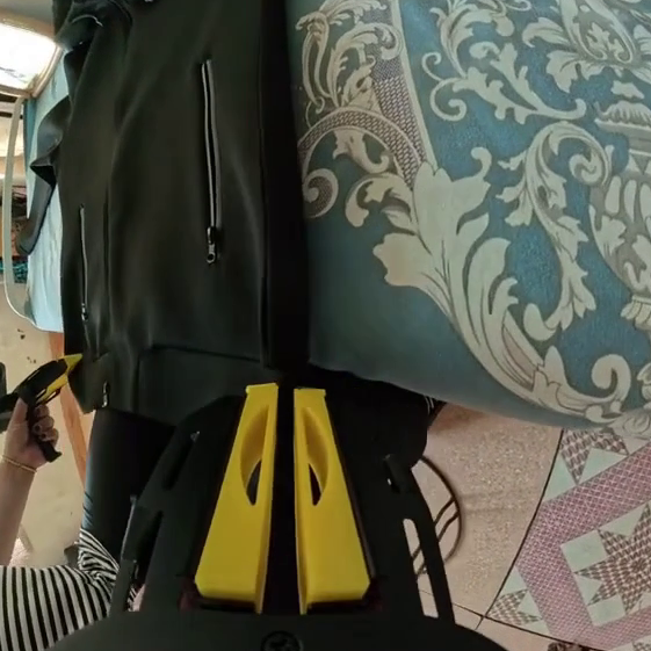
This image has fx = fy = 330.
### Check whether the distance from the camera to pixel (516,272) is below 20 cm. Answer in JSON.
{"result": true}

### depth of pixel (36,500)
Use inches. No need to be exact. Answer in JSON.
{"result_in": 71}

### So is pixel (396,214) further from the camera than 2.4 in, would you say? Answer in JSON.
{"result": true}

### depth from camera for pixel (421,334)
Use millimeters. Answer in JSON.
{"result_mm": 145}

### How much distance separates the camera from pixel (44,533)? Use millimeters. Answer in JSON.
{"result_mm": 1788}

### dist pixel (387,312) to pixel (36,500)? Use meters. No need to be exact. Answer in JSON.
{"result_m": 3.28}

